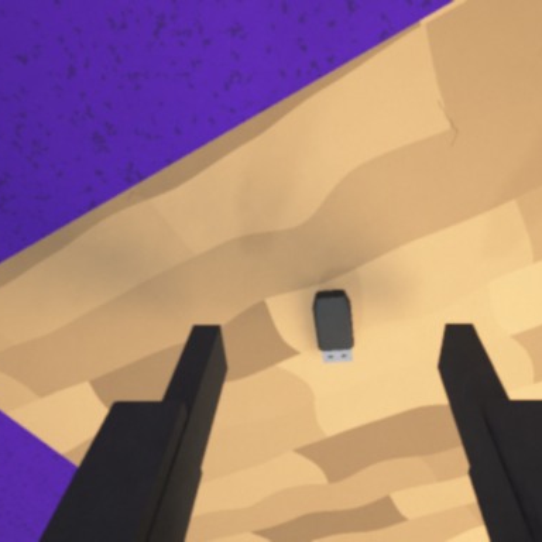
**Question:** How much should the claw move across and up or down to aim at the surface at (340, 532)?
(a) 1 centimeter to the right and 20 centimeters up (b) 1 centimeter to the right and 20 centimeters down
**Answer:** b

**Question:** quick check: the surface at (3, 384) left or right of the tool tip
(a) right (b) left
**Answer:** b

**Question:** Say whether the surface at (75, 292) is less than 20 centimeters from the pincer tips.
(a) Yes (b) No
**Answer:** a

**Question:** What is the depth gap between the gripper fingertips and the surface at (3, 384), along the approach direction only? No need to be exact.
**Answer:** 3 centimeters.

